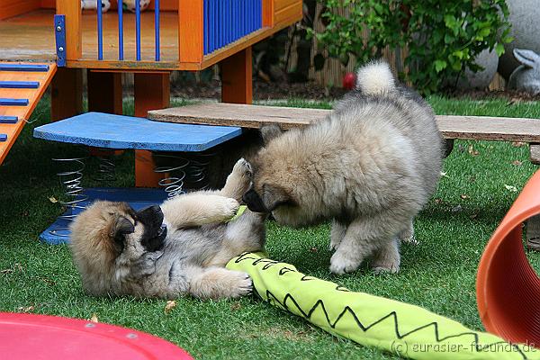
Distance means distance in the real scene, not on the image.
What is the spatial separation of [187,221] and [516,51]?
729 cm

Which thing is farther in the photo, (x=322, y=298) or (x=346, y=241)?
(x=346, y=241)

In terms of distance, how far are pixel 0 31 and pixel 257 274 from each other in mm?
4972

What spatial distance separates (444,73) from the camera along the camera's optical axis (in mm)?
9930

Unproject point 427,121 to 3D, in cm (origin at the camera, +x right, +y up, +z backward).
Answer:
(91, 34, -500)

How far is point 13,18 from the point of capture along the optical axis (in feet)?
30.9

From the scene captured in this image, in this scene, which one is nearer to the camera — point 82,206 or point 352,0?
point 82,206

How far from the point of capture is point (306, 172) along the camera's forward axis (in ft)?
14.0

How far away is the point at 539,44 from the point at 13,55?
273 inches

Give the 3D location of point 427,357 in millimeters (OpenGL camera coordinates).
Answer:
(586, -660, -3205)

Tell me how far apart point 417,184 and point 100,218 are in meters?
1.63

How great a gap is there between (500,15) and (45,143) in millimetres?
5720

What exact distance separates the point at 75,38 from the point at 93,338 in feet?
10.8

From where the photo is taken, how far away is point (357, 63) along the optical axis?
10359 mm

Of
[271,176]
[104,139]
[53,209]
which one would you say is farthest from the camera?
[53,209]

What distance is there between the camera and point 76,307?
13.8ft

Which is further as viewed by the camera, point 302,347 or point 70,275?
point 70,275

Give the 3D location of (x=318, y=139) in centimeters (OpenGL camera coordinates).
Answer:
(25, 21, -441)

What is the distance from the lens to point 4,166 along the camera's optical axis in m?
8.05

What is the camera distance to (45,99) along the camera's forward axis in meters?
11.1

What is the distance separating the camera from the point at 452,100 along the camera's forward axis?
9.41m

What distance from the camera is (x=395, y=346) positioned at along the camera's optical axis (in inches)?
132

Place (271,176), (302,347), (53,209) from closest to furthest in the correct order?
(302,347) → (271,176) → (53,209)
